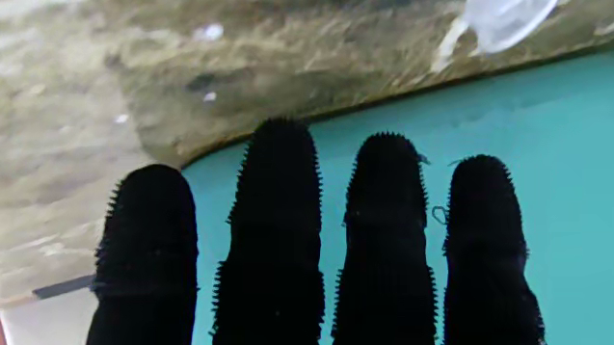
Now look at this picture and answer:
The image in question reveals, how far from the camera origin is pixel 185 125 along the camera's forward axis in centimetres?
16.7

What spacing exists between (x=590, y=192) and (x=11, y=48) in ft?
0.58

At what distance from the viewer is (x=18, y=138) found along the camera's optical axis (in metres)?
0.14

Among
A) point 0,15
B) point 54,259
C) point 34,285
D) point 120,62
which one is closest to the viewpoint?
point 0,15

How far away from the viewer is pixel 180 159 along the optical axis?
200 millimetres

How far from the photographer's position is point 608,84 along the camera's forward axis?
19.7 centimetres

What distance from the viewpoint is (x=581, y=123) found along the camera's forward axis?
19.0 cm

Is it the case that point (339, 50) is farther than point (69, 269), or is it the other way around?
point (69, 269)

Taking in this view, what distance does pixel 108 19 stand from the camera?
103 mm

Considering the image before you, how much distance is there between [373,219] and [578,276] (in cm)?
11.0

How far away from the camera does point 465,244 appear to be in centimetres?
10.1

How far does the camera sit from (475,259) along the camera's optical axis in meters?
0.10

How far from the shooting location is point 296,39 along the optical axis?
0.13 metres

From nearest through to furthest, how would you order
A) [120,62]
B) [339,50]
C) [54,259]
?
[120,62]
[339,50]
[54,259]

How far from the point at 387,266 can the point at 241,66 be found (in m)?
0.07

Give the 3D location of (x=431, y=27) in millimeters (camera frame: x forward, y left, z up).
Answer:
(145, -35, 40)

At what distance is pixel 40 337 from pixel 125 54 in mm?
471

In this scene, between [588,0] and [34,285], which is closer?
[588,0]

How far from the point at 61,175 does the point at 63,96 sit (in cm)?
6.1

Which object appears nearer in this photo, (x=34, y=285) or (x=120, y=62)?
(x=120, y=62)

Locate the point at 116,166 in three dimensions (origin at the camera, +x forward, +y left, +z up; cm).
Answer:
(18.7, 6.3, 0.2)

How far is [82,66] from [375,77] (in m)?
0.09

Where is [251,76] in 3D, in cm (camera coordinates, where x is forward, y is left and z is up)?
(14.4, 1.4, 2.5)
